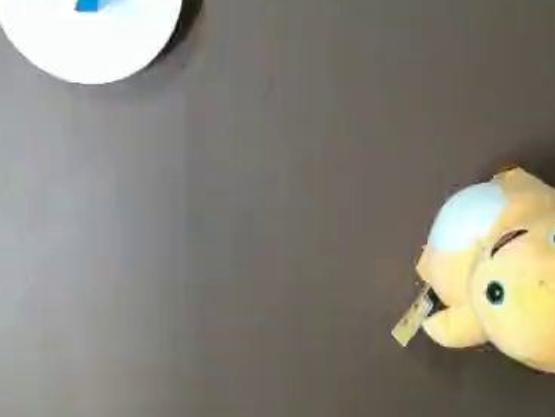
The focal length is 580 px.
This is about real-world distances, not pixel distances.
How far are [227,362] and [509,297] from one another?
13.47 inches

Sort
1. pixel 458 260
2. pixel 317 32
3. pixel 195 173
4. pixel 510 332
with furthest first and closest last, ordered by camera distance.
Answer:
pixel 195 173 → pixel 317 32 → pixel 458 260 → pixel 510 332

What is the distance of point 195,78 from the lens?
572mm

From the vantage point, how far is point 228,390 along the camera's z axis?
0.645 meters

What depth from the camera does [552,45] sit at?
54.7 centimetres

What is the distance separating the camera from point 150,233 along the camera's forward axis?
609 millimetres

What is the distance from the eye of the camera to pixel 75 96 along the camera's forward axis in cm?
58.2

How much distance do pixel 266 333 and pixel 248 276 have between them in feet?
0.223

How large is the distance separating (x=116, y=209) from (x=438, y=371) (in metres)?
0.387

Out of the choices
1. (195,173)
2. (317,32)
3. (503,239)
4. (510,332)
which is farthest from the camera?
(195,173)

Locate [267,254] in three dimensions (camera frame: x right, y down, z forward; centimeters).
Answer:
(-1.0, 4.8, 60.8)

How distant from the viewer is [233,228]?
604 mm

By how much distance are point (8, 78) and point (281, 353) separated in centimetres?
39.9

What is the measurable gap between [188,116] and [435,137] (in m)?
0.244

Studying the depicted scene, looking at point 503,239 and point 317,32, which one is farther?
point 317,32

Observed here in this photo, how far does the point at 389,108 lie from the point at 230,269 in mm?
230

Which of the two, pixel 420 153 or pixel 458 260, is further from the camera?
pixel 420 153

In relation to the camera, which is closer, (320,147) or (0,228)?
(320,147)

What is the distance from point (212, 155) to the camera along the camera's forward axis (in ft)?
1.928

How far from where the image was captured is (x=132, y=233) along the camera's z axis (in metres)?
0.610

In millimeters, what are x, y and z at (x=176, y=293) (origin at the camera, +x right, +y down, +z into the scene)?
(-109, 92, 623)

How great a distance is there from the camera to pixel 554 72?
55.3cm

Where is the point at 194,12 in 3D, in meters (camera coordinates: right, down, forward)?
(-0.079, -0.185, 0.559)
